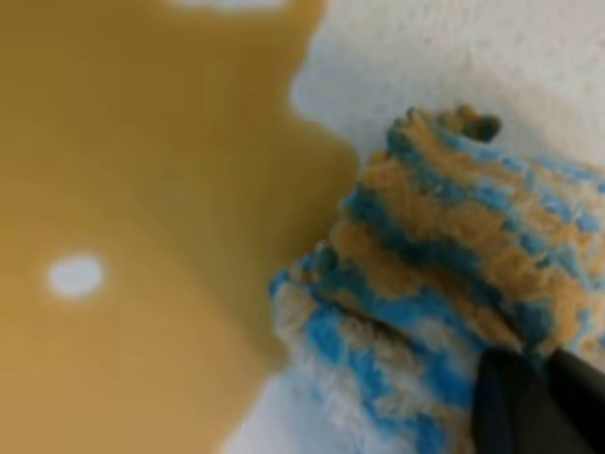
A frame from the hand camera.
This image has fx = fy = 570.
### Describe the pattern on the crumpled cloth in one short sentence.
It has uneven blue and tan stripes, with some whitish areas.

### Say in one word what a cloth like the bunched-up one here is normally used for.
Cleaning

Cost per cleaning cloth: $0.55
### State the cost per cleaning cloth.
$0.55 per cloth

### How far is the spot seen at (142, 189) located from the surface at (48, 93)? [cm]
3.5

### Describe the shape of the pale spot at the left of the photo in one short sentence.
It is a small, blurry oval.

